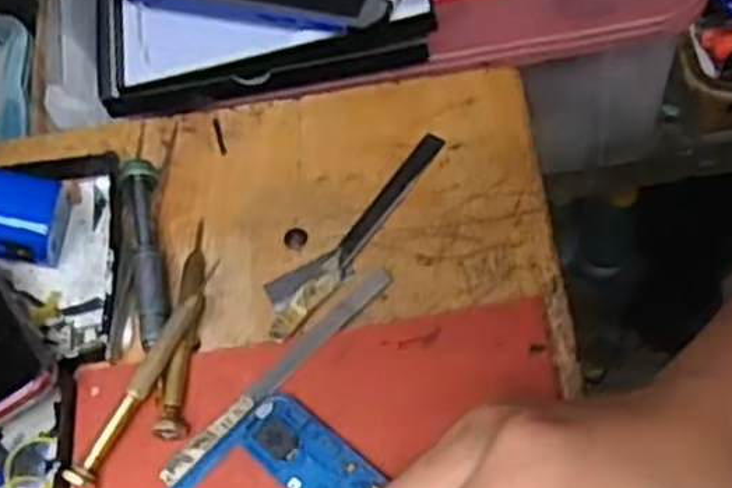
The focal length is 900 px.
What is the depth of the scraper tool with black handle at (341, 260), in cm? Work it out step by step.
Edges: (271, 311), (445, 147)
True size across the line of sight ≈ 11.1 cm
Apparent size = √((445 − 271)² + (311 − 147)²) = 239 px
Distance = focal length × true size / apparent size = 900 × 11.1 / 239 = 41.8 cm
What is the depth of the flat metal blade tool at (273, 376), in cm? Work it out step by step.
Edges: (161, 481), (382, 271)
True size across the line of sight ≈ 12.9 cm
Apparent size = √((382 − 161)² + (481 − 271)²) = 305 px
Distance = focal length × true size / apparent size = 900 × 12.9 / 305 = 38.1 cm
